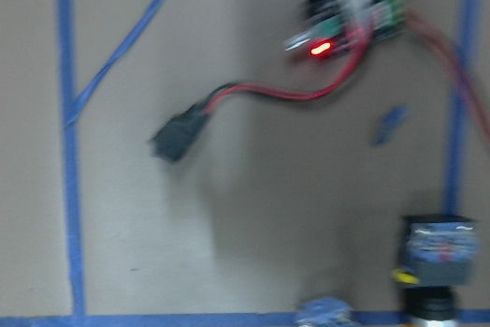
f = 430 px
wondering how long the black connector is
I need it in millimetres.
38 millimeters.
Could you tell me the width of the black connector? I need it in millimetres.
19 millimeters.
